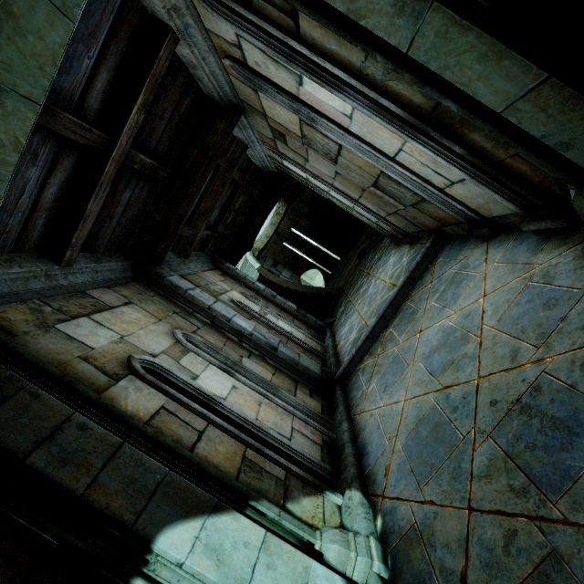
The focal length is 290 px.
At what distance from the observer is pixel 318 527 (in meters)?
2.45

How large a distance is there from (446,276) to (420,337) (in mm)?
956

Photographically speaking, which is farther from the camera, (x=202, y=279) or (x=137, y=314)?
(x=202, y=279)

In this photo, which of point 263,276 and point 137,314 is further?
point 263,276

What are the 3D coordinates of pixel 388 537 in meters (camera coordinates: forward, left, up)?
(2.26, -0.74, -1.90)

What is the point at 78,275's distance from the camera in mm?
3684

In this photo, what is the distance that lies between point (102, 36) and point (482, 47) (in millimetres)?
3218

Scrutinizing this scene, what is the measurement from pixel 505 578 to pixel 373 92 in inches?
122

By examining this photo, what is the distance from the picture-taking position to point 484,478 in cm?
183

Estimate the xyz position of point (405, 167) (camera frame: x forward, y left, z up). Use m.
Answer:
(3.22, -1.25, 1.37)

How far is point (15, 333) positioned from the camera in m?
2.47

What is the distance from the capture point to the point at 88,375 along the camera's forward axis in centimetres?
251

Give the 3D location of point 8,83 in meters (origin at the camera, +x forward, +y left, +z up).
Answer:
(1.63, 1.58, 1.16)

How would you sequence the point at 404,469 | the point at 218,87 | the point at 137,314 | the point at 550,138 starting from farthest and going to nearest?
1. the point at 218,87
2. the point at 137,314
3. the point at 404,469
4. the point at 550,138

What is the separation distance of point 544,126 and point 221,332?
436 cm

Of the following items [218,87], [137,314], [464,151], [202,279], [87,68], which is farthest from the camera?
[202,279]

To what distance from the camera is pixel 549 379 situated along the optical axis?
182cm

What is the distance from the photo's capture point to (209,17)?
2.76 m

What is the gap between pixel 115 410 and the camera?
2.18 meters

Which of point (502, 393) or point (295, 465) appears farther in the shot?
point (295, 465)

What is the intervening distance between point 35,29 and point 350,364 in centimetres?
499

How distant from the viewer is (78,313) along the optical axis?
316cm

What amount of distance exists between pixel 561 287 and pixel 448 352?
1.08m
